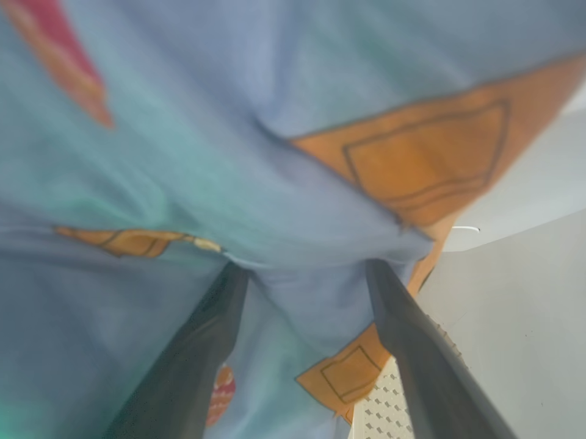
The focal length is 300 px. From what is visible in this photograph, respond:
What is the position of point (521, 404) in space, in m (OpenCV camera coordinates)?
(0.265, 0.216, 0.319)

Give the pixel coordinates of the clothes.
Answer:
(169, 152)

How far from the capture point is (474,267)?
0.374 meters

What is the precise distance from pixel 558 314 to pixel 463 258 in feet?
0.501

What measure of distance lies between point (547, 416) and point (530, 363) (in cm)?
5.9

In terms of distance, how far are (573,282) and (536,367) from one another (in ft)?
0.481

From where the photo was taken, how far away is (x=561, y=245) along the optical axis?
407 millimetres

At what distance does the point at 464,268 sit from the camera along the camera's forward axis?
0.371 metres

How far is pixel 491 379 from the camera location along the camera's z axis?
325 millimetres

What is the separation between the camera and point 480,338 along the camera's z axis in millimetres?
342

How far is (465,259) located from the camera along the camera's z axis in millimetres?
375

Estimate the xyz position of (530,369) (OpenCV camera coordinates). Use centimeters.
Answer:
(28.8, 18.4, 33.5)

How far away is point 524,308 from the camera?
36.3 centimetres

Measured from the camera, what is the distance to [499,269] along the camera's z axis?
1.242 ft

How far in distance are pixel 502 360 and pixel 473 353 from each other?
0.039 metres
